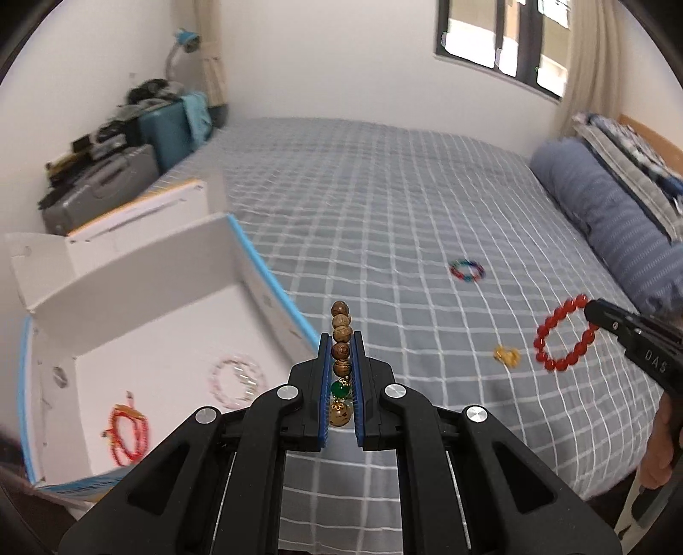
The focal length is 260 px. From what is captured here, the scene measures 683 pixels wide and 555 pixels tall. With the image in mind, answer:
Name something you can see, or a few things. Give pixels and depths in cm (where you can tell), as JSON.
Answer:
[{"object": "pale beaded bracelet", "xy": [237, 380]}, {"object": "open white box", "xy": [170, 325], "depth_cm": 30.4}, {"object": "bed", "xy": [383, 204], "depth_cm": 59.2}, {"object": "wooden bead bracelet", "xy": [341, 337]}, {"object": "multicoloured bracelet", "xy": [468, 270]}, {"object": "small gold trinket", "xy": [506, 354], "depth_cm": 29.4}]

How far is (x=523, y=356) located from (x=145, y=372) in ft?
1.677

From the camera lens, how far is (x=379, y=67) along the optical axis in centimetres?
84.8

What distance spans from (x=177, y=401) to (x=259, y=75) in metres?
1.291

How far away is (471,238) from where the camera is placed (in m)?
0.511

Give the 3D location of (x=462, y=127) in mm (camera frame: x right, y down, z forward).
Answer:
(570, -707, 973)

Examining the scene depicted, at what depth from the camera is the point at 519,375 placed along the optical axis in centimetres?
27.5

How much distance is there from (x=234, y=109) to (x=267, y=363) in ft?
4.202

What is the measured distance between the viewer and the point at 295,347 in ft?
0.788

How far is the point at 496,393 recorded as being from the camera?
0.260m

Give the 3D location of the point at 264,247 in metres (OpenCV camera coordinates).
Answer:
(-0.131, -0.056, 0.441)

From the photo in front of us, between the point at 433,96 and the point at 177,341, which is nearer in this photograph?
the point at 177,341

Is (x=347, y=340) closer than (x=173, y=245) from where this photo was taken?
Yes

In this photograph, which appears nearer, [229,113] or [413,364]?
[413,364]

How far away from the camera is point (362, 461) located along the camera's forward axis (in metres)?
0.211

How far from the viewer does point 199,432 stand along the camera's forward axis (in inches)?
2.08

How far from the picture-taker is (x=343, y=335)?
117 mm

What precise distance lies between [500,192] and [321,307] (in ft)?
2.527
